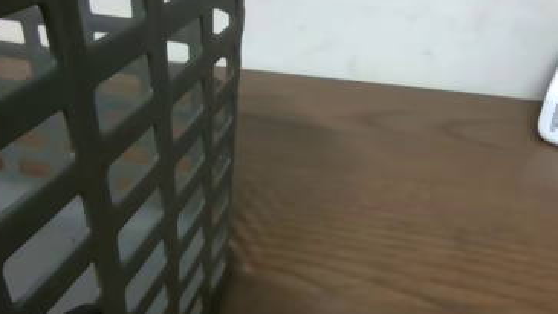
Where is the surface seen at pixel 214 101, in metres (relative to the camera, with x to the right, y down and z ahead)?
(-0.026, -0.023, 0.211)

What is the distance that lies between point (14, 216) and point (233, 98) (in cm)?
13.9

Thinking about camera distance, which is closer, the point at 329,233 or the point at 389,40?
the point at 329,233

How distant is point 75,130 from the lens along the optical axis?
12.1 cm

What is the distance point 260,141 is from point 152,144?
309 millimetres

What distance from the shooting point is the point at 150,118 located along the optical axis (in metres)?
0.154

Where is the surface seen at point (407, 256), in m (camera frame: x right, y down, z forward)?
(0.091, 0.070, 0.342)

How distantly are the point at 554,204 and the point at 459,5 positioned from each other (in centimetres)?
24.9

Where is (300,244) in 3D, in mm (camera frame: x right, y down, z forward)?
(16, 62, 353)

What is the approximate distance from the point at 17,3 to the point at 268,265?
26.3 cm

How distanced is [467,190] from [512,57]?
0.221 metres

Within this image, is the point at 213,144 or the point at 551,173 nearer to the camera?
the point at 213,144

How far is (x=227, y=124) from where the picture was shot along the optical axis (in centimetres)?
23.6

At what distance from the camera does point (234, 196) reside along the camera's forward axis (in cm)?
40.1

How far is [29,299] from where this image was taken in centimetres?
11.8

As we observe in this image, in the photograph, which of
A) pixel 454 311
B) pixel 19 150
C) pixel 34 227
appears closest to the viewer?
pixel 34 227

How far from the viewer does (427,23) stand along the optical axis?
0.542 meters

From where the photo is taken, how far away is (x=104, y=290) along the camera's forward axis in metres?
0.149

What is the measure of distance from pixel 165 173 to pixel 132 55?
4.8 centimetres

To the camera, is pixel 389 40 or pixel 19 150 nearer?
pixel 19 150

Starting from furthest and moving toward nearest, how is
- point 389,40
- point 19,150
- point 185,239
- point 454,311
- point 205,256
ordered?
point 389,40 > point 19,150 > point 454,311 > point 205,256 > point 185,239

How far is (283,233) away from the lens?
364mm

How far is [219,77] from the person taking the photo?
0.807 ft
